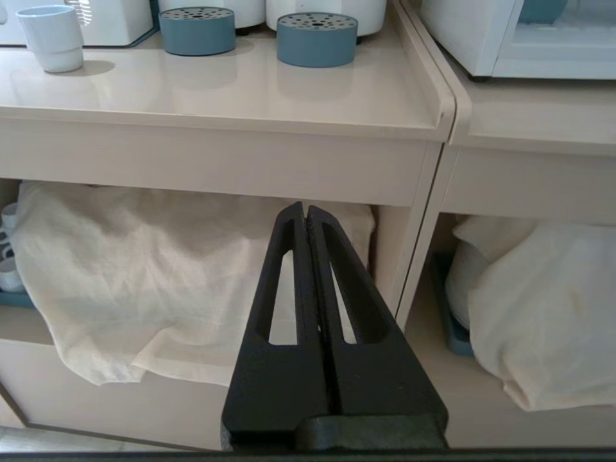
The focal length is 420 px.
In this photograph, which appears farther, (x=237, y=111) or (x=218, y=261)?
(x=218, y=261)

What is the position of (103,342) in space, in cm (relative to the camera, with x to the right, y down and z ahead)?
(-41.2, 22.3, 80.1)

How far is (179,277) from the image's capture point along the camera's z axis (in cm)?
76.8

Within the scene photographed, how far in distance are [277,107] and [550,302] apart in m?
0.568

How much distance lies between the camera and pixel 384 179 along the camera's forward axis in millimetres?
511

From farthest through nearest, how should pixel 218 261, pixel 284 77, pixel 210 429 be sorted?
pixel 210 429, pixel 218 261, pixel 284 77

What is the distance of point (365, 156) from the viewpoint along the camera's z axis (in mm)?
490

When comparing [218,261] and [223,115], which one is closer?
[223,115]

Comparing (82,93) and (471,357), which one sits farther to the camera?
(471,357)

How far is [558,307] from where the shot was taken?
29.09 inches

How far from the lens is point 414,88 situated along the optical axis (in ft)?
1.812

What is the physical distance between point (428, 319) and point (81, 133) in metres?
0.740

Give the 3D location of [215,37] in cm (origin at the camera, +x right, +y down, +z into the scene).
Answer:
(-14.7, -30.4, 64.7)

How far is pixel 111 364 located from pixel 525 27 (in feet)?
2.919

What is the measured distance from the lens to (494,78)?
0.595m

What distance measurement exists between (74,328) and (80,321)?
0.061 ft

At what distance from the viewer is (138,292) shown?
795 millimetres

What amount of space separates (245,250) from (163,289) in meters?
0.190

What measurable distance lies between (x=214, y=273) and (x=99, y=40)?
1.454 ft

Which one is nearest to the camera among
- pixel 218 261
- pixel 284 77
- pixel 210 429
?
pixel 284 77

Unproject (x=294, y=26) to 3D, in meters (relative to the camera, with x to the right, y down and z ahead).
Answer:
(-0.022, -0.295, 0.606)

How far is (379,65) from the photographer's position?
0.629 m

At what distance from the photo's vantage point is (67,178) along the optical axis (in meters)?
0.538
